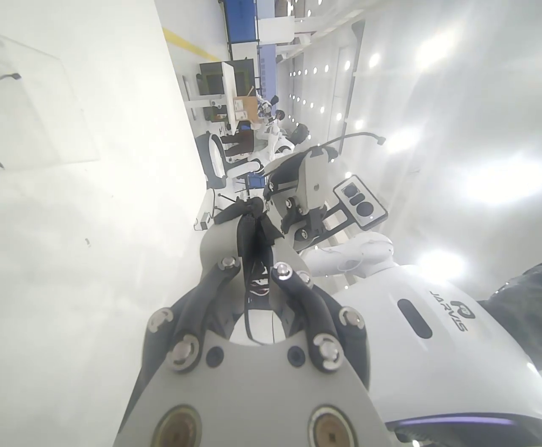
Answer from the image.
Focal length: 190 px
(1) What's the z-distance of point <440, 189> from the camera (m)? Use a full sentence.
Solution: In camera coordinates, point <440, 189> has a depth of 3.530 m.
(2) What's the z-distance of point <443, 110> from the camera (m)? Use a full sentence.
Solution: In camera coordinates, point <443, 110> has a depth of 3.327 m.
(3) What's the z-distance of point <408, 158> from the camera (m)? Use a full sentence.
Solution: In camera coordinates, point <408, 158> has a depth of 4.003 m.
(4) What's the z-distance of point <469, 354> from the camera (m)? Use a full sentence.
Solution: In camera coordinates, point <469, 354> has a depth of 0.287 m.
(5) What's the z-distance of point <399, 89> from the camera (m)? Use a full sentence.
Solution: In camera coordinates, point <399, 89> has a depth of 3.980 m.
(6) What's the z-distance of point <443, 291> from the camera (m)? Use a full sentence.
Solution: In camera coordinates, point <443, 291> has a depth of 0.359 m.
